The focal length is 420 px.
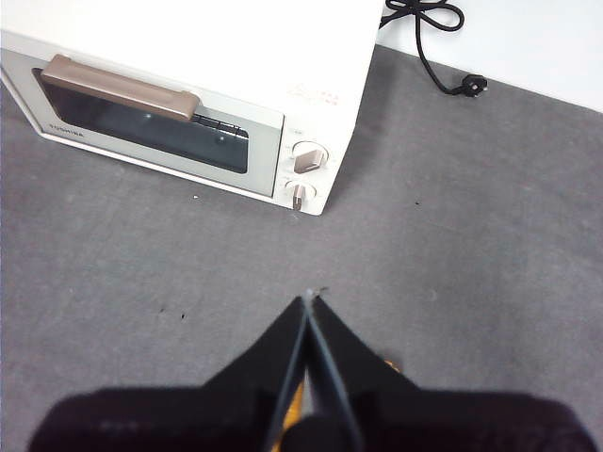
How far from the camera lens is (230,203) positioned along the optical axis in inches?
21.99

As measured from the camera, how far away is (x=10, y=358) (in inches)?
17.25

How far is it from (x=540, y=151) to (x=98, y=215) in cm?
66.2

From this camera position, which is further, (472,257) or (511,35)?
(511,35)

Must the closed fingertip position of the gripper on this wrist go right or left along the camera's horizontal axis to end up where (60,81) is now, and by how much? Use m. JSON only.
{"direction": "left", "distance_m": 0.220}

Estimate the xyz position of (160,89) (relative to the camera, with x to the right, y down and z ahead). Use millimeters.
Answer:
(-134, -122, 384)

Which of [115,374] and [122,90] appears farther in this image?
[115,374]

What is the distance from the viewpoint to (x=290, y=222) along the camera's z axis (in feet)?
1.842

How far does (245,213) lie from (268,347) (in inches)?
18.50

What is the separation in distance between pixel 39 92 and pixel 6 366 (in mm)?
287

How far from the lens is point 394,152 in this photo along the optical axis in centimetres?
64.3

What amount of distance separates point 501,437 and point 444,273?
0.537 m

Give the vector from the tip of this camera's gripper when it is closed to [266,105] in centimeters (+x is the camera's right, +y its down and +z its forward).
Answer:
(-4.0, -13.7, 25.9)

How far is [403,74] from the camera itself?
0.718 meters

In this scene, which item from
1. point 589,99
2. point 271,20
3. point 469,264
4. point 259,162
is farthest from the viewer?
point 589,99

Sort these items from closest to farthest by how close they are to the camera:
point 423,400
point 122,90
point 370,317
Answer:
point 423,400 → point 122,90 → point 370,317

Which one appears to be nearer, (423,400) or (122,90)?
(423,400)

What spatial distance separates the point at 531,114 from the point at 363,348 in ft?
2.496

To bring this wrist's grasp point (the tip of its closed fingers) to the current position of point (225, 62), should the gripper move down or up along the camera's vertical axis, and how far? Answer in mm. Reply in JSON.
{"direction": "up", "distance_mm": 179}

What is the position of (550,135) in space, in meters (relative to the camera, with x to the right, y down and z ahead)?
(0.402, -0.150, 0.711)

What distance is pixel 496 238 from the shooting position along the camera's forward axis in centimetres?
60.4

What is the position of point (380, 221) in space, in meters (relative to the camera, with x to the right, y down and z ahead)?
(0.098, -0.004, 0.585)

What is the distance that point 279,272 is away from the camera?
529 mm

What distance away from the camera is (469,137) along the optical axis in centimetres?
67.9

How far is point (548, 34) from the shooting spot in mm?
652

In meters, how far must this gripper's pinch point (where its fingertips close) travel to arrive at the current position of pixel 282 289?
0.401

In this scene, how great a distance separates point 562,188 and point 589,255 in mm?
112
